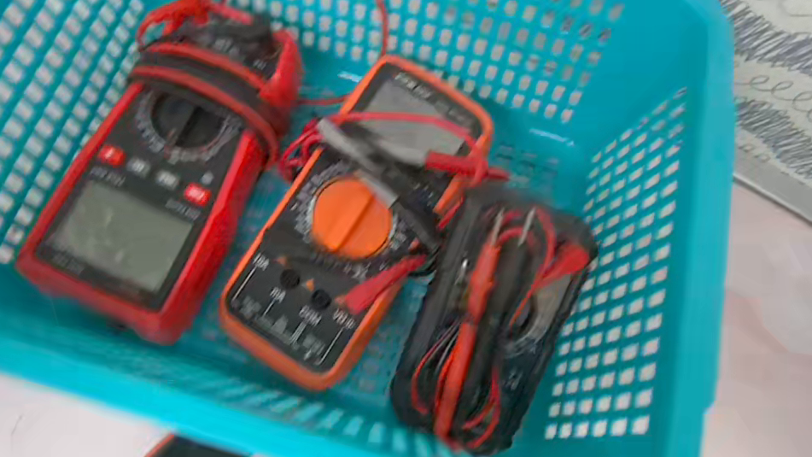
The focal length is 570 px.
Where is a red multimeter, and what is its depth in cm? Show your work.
Pixel: (130, 239)
Edges: (95, 310), (244, 12)
Size in the image = √((244 − 95)² + (310 − 12)²) = 333 px
True size ≈ 16.4 cm
Distance from the camera = focal length × true size ÷ size in the image = 570 × 16.4 ÷ 333 = 28.1 cm
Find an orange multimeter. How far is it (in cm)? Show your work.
Pixel: (312, 289)
Edges: (256, 357), (448, 84)
Size in the image = √((448 − 256)² + (357 − 84)²) = 334 px
True size ≈ 17.3 cm
Distance from the camera = focal length × true size ÷ size in the image = 570 × 17.3 ÷ 334 = 29.5 cm
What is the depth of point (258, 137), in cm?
30.3
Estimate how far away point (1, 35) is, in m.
0.269
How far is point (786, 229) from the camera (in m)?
0.367
